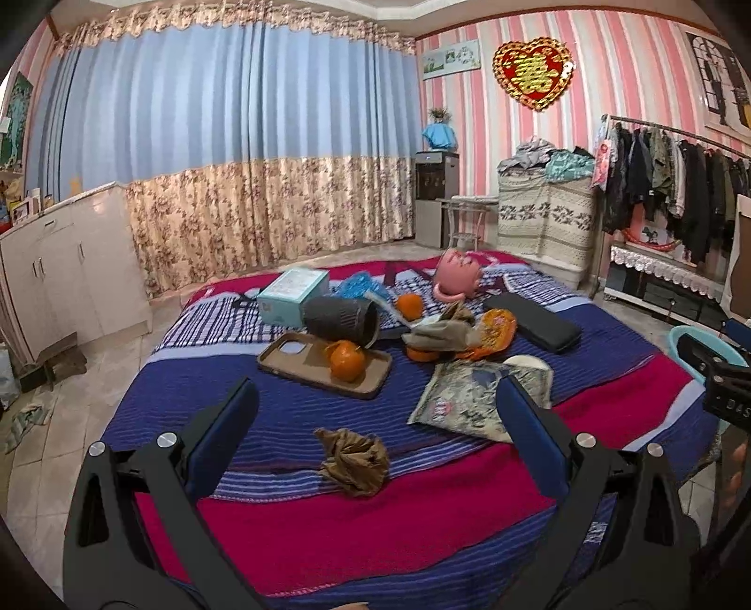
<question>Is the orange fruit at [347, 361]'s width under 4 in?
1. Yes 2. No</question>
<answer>1. Yes</answer>
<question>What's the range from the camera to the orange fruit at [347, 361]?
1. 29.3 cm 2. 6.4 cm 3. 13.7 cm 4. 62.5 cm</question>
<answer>1. 29.3 cm</answer>
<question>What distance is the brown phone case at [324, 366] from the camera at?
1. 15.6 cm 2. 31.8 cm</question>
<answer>2. 31.8 cm</answer>
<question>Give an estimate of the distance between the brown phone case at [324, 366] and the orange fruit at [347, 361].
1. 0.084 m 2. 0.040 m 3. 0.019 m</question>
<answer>2. 0.040 m</answer>
